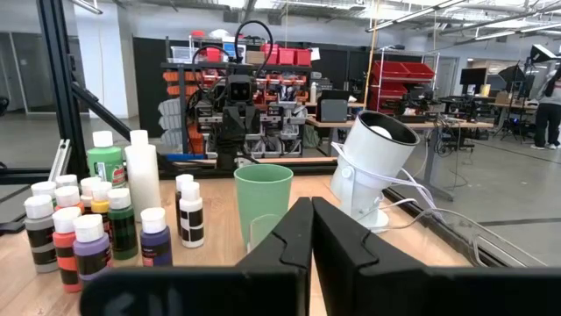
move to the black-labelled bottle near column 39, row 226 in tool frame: 317 mm left; 149 mm down; 209 mm forward.
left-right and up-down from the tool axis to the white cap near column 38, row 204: 318 mm left; 122 mm down.
